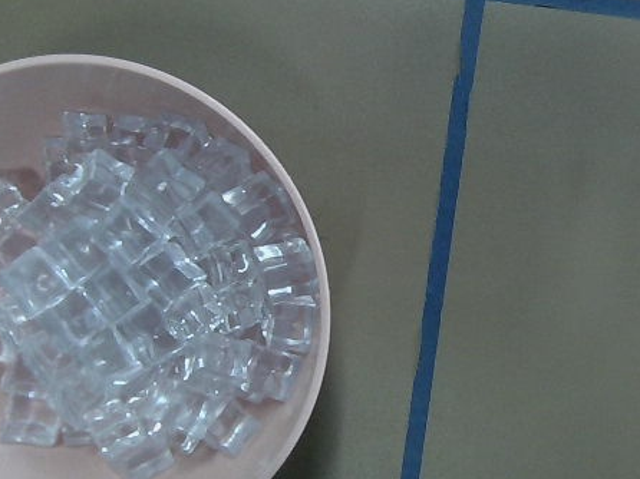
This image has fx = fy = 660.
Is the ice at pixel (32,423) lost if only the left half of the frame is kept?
no
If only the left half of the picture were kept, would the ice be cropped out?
no
